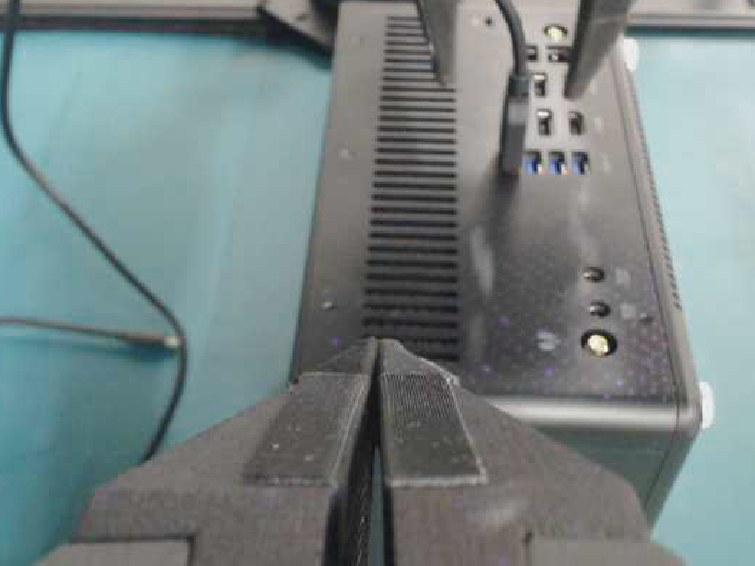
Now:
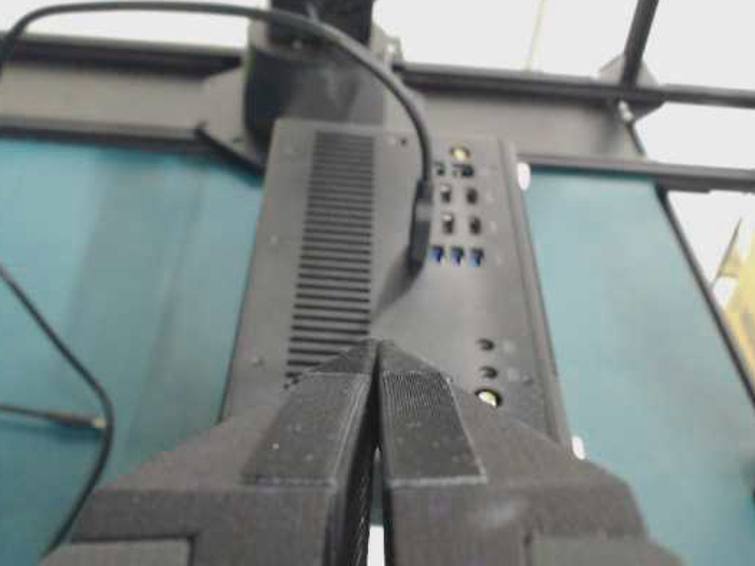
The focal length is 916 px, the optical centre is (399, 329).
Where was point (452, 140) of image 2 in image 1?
[545, 16]
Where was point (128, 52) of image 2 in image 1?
out of view
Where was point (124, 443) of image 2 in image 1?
[200, 362]
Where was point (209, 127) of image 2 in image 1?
[271, 4]
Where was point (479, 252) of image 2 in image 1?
[583, 156]
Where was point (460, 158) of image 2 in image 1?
[556, 39]
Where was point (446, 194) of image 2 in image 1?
[541, 85]
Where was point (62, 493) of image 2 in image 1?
[137, 419]
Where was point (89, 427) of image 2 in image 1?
[162, 346]
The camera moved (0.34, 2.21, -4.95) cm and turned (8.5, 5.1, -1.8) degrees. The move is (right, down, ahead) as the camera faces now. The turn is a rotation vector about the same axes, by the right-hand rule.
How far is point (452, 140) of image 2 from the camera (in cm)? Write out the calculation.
In image 1: (545, 16)
Lens distortion: small
Corrected for the turn = (545, 16) rotated by (-8.5, -5.1, 1.8) degrees = (466, 167)
Disparity in y = 167 - 140 = 27 px
Pixels from centre = 167 - 329 = -162 px
Depth = (focal length * move down - pixels from centre * move ahead) / disparity = (916 * 2.21 - (-162) * (-4.95)) / 27 = (2024.36 - 801.9) / 27 = 1222.46 / 27 = 45.3 cm
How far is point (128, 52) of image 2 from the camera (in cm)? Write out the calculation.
In image 1: out of view, so can't triangulate
Depth ≈ 90.5 cm
